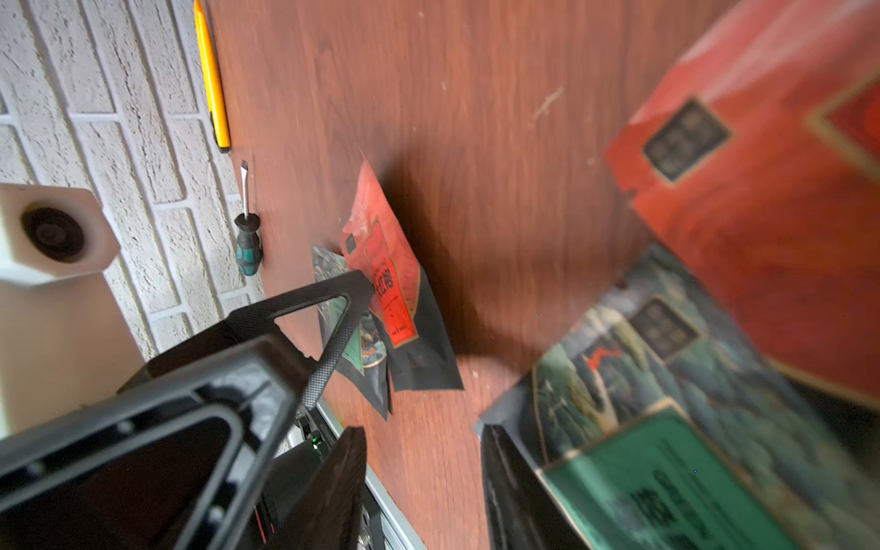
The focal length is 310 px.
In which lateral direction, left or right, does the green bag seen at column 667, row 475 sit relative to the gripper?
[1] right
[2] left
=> [1]
